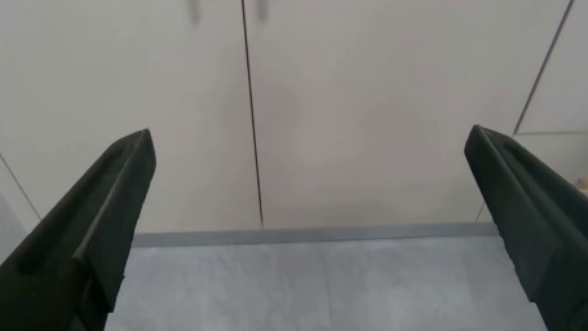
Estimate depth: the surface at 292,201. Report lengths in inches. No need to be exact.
29 in

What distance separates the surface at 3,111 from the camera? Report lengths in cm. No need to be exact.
59 cm

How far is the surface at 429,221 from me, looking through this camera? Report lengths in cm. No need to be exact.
78 cm

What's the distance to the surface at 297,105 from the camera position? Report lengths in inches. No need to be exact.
24 in

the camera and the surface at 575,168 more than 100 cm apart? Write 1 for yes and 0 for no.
0

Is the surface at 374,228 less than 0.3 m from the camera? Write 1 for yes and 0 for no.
0

